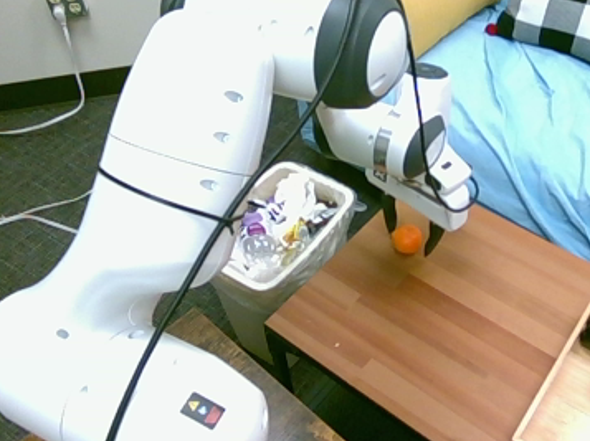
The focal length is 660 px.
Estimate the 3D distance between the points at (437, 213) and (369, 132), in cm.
21.9
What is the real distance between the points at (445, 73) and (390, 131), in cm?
13.0
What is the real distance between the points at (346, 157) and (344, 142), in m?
0.03
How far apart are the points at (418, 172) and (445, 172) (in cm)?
10.3
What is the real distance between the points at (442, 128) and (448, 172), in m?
0.10
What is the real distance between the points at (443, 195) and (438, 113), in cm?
13.9
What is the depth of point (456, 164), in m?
1.03
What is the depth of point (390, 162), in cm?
91.5
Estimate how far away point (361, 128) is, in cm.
91.7
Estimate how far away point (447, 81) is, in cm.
95.5
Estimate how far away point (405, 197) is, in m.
1.11
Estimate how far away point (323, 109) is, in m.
0.86
